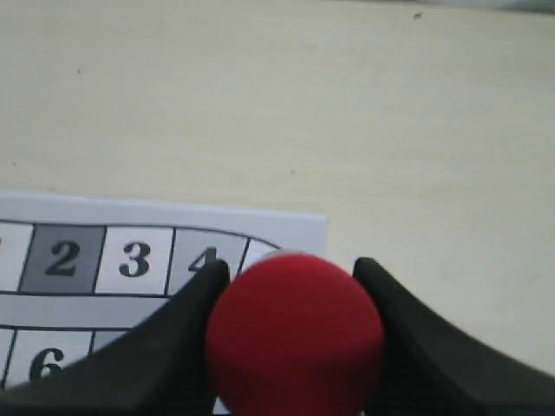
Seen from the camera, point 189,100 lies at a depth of 327 mm.
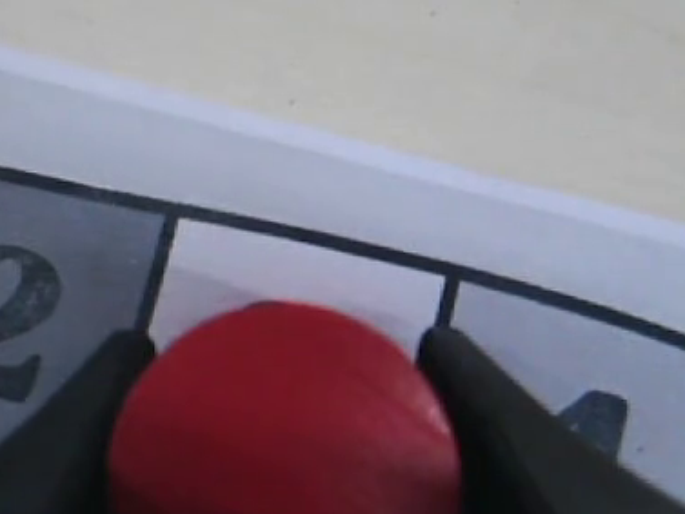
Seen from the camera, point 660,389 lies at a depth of 143 mm.
